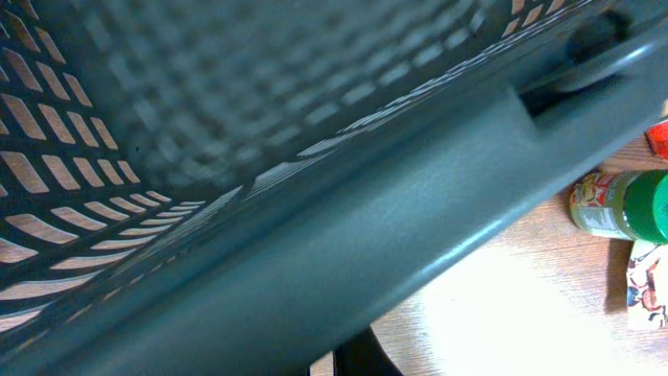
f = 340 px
How far from the camera would you say point (73, 145) is (cm)? Leave out the unit.
Answer: 20.0
Need to know the nearer one: point (609, 240) or point (407, 37).
Answer: point (407, 37)
Report the point-to-point distance between point (504, 268) and point (108, 164). Use cm. Leave out the unit.
Answer: 36.4
What's the z-distance of point (108, 164) from the camera (cm)? Leave out the unit.
Answer: 22.5
How far does point (73, 145) sit from point (140, 72) (cm)? Leave out the unit.
Answer: 9.8
How far into the scene is point (610, 344), counting from the camera (cm)? Leave out the unit.
Answer: 36.7
